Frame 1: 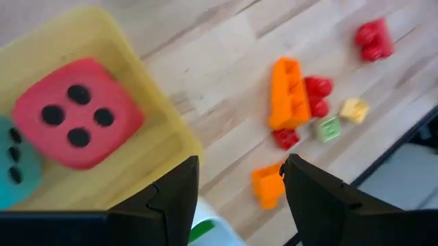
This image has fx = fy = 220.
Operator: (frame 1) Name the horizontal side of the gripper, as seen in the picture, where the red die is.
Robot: left
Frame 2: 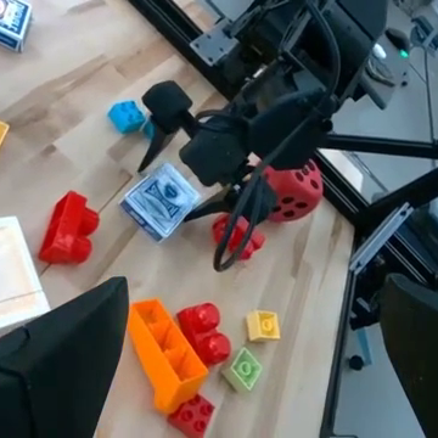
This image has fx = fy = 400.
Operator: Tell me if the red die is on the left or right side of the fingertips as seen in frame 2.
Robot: right
